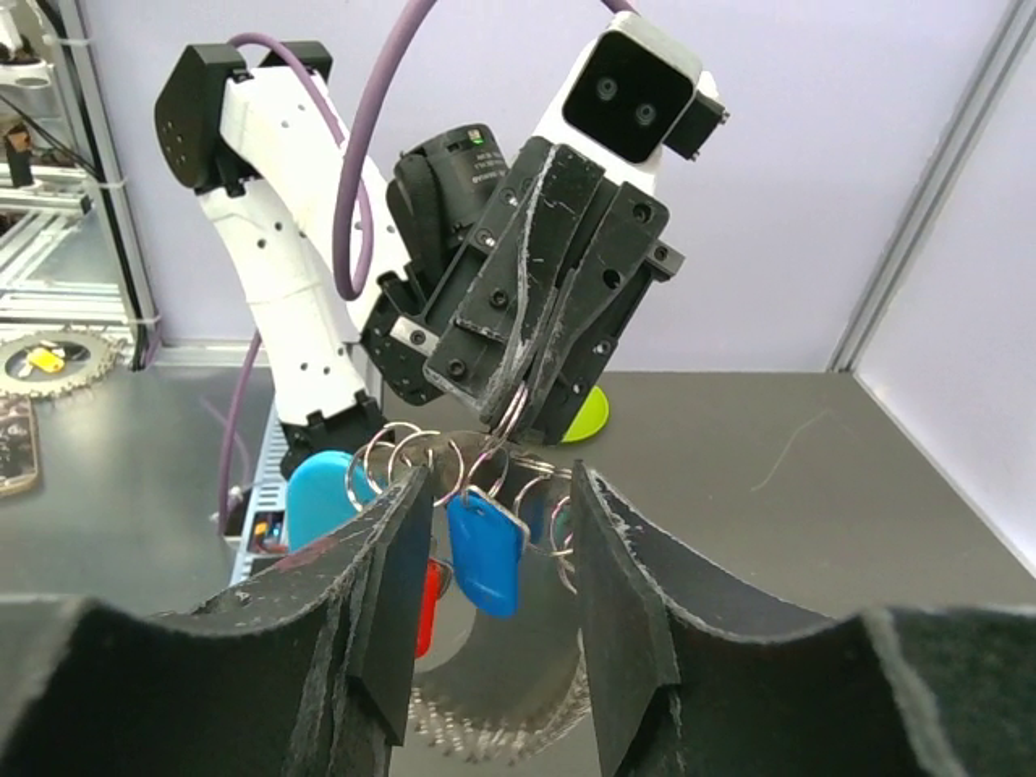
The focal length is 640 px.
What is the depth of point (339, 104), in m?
0.685
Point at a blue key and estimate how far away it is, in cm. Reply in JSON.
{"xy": [488, 534], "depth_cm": 16.3}
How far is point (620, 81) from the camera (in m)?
0.238
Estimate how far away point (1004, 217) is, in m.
0.759
